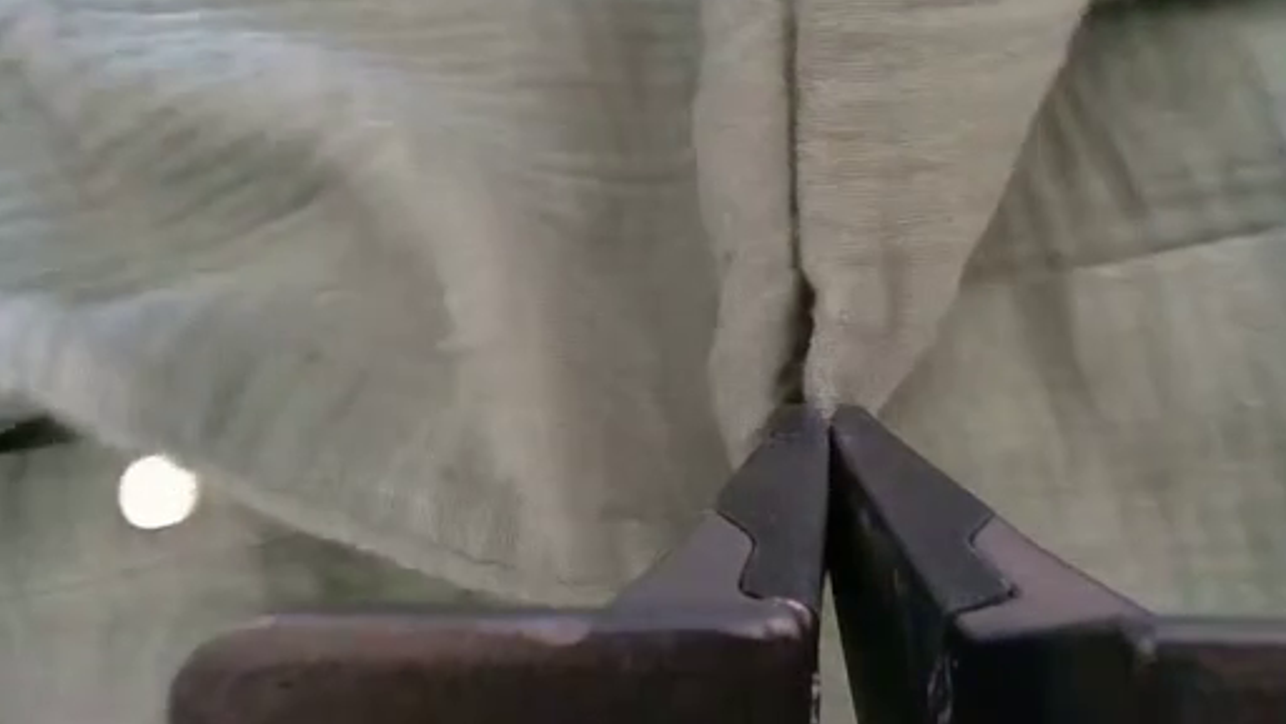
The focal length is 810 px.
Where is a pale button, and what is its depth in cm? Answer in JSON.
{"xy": [156, 494], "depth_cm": 12.9}
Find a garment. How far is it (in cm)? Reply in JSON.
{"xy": [475, 161], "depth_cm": 13.5}
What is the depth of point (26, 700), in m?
0.121
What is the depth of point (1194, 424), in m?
0.121
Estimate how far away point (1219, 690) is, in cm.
3.4
